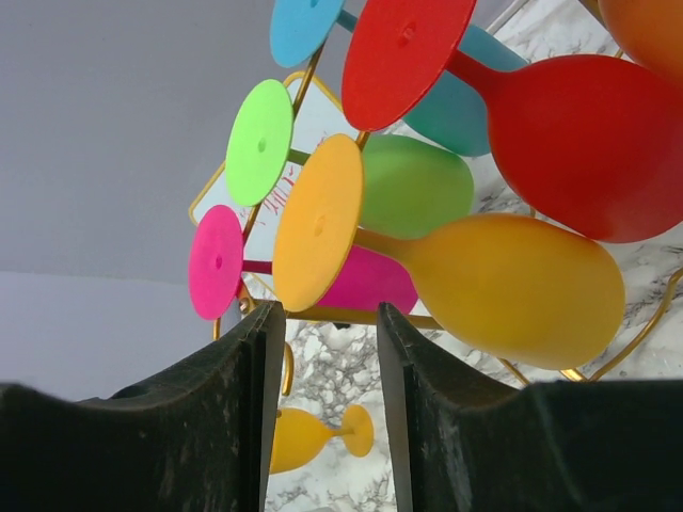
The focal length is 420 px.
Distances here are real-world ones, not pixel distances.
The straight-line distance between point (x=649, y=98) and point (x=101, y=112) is 578 millimetres.
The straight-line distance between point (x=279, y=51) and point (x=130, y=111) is 395 millimetres.
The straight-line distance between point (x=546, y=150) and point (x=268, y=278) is 552 millimetres.
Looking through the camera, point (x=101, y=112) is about 531 millimetres away.
